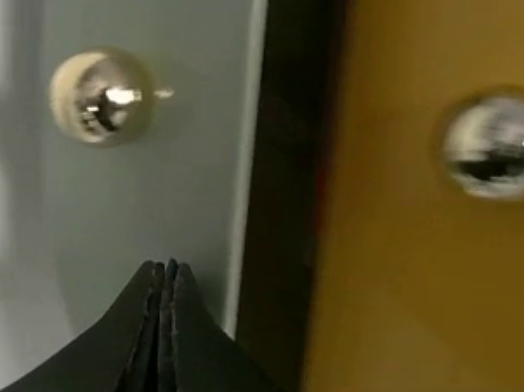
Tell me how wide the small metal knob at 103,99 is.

Probably around 2.4 cm.

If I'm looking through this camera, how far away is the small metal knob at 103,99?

Maybe 15.1 cm.

